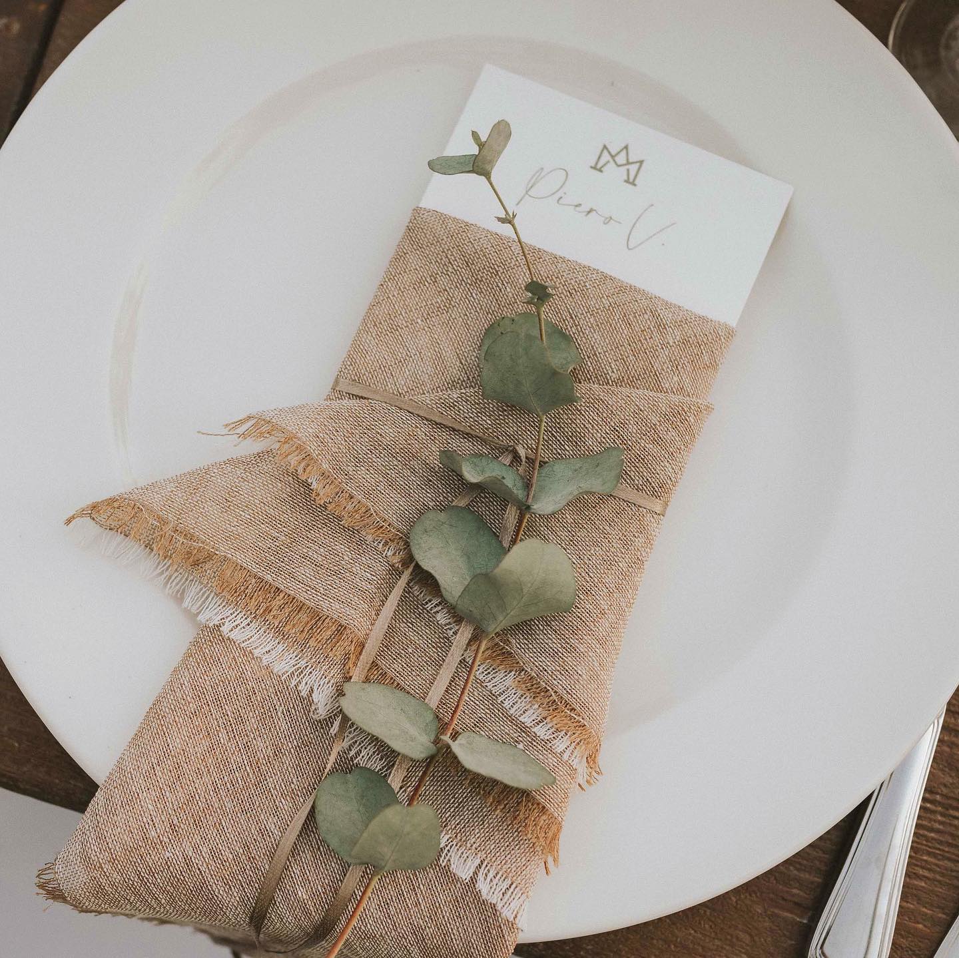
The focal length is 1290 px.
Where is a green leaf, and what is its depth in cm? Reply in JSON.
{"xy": [520, 587], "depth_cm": 34.1}
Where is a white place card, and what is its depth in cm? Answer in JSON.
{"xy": [618, 195], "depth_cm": 41.9}
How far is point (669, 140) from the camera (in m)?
0.420
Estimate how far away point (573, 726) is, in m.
0.366
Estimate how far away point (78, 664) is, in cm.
38.9
